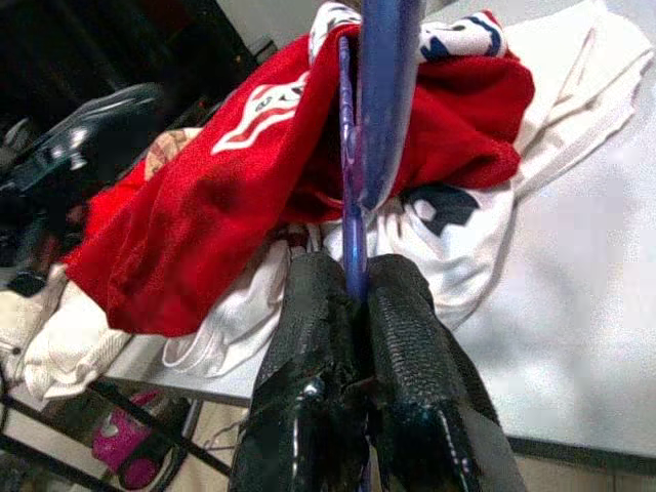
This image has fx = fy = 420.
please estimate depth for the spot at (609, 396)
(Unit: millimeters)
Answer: 150mm, roughly.
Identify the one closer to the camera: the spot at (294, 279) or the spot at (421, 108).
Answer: The spot at (294, 279) sits closer.
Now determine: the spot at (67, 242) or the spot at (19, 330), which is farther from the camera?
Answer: That's the spot at (19, 330).
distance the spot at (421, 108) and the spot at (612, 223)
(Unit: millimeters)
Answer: 112mm or so.
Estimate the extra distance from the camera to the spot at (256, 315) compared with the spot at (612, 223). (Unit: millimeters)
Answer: Around 72mm deeper.
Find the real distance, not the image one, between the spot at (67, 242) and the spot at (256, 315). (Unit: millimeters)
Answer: About 119mm, straight-line.
